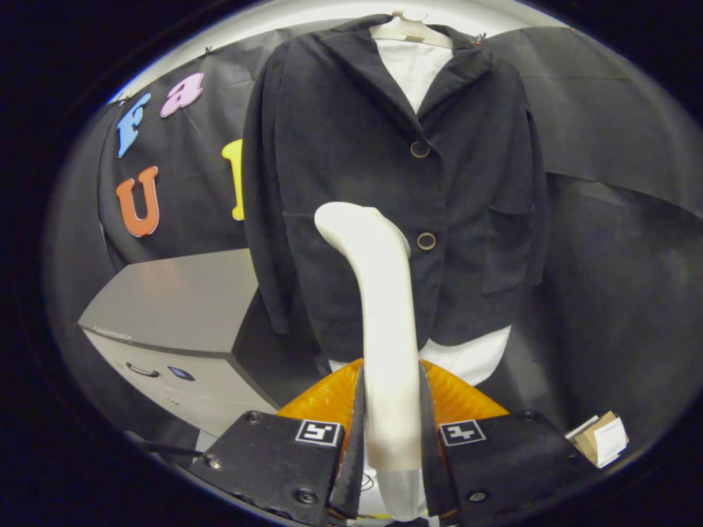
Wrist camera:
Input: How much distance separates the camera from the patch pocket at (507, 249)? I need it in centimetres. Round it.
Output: roughly 29 cm
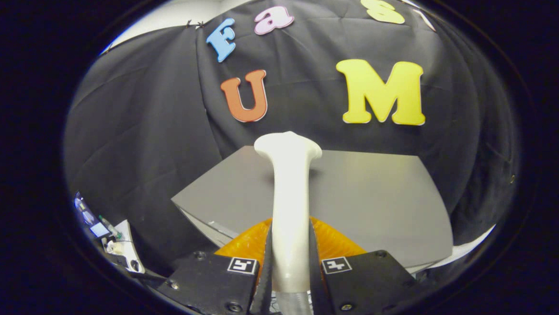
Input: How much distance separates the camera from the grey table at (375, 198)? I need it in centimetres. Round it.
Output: roughly 20 cm
